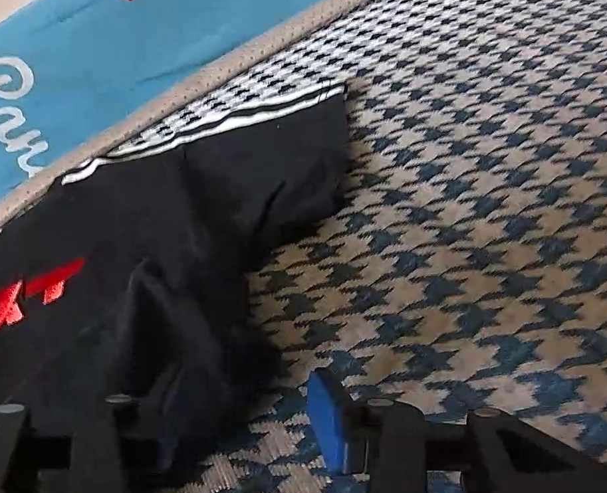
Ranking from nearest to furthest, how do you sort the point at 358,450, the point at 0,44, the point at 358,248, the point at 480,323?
the point at 358,450 < the point at 480,323 < the point at 358,248 < the point at 0,44

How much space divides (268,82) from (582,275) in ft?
1.03

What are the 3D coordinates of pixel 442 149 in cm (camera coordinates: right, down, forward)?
(7.8, -5.4, 26.6)

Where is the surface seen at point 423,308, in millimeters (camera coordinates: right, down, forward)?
(48, 24, 193)

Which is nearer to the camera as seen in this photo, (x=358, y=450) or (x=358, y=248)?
(x=358, y=450)

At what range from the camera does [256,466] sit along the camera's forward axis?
0.17 metres

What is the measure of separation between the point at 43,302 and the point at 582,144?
32.5 centimetres

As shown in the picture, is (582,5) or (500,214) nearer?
(500,214)

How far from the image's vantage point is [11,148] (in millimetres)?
426

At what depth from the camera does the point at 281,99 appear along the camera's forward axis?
0.37 meters

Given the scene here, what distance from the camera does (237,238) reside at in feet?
0.83

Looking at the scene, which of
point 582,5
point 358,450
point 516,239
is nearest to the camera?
point 358,450

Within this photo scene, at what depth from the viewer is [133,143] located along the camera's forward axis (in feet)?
1.39

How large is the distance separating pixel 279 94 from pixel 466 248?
0.22 m

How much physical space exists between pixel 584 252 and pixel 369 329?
95mm

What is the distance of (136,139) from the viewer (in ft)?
1.40

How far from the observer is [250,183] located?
0.29 meters

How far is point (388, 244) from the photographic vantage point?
0.741ft

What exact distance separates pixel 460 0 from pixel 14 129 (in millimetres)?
452

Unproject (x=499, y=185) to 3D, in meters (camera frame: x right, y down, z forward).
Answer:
(0.096, -0.030, 0.229)

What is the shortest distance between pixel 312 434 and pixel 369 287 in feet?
0.23

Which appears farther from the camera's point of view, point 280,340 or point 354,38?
point 354,38

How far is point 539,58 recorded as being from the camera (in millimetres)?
297
